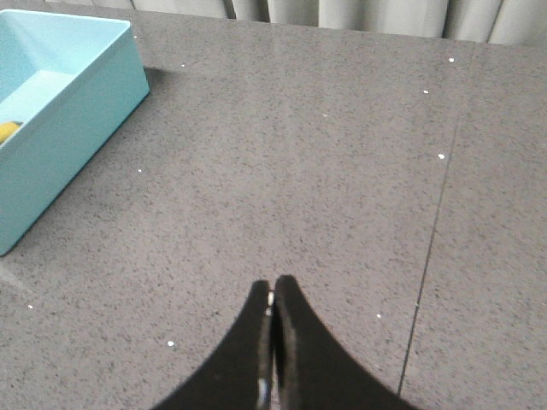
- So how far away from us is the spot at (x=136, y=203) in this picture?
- Looks like 0.483 m.
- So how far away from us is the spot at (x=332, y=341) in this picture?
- Looks like 0.081 m.
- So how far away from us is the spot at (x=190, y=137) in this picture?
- Looks like 0.544 m.
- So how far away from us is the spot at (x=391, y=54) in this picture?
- Looks like 0.597 m.
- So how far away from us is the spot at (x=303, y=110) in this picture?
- Looks like 0.548 m.
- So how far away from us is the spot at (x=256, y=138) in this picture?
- Looks like 0.525 m.
